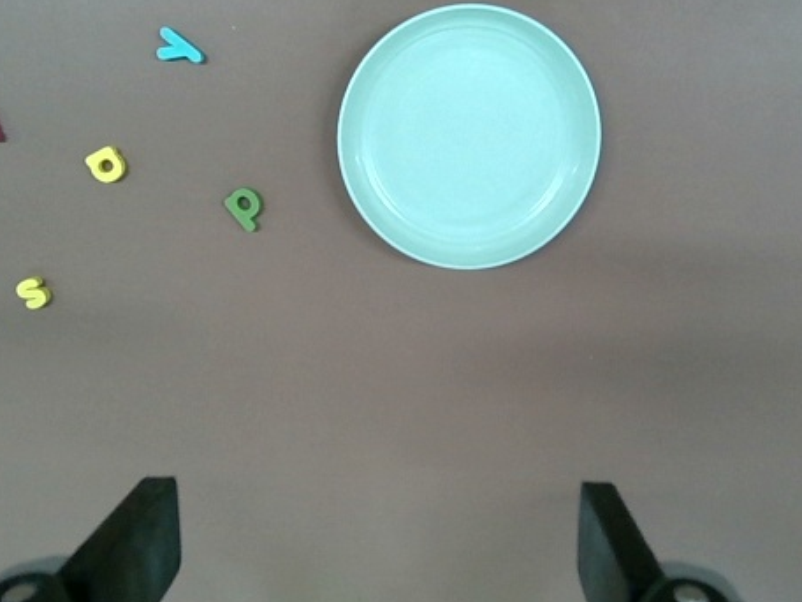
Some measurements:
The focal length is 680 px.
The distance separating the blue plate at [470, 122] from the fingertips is 40.0 cm.
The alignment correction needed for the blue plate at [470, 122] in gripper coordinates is 4.6 cm right and 11.5 cm up.
